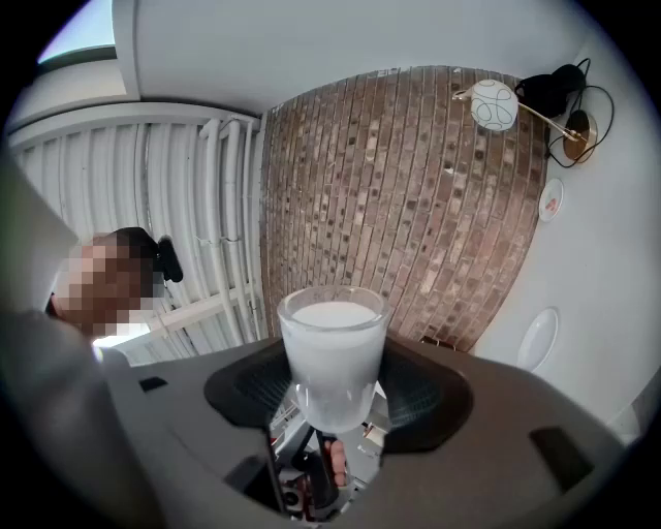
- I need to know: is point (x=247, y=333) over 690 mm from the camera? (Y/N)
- Y
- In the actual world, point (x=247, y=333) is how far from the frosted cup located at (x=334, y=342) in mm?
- around 2128 mm
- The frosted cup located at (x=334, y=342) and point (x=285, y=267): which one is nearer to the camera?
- the frosted cup located at (x=334, y=342)
